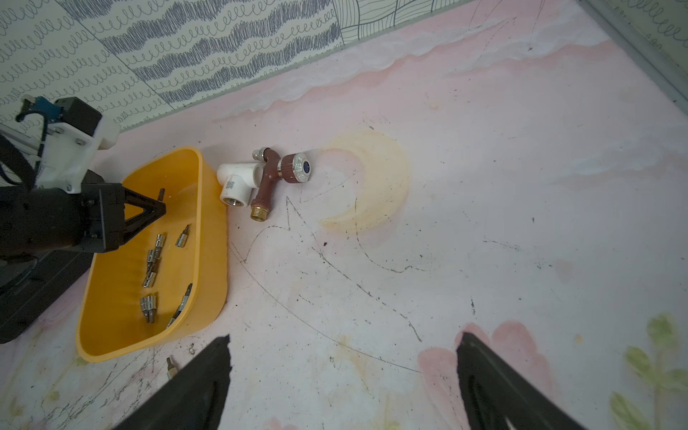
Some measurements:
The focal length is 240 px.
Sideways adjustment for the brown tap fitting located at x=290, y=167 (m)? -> left: 0.07 metres
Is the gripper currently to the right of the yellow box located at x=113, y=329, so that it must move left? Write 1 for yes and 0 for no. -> 1
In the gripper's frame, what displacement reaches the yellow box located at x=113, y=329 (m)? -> left: 0.28 metres, down: 0.17 metres and forward: 0.14 metres
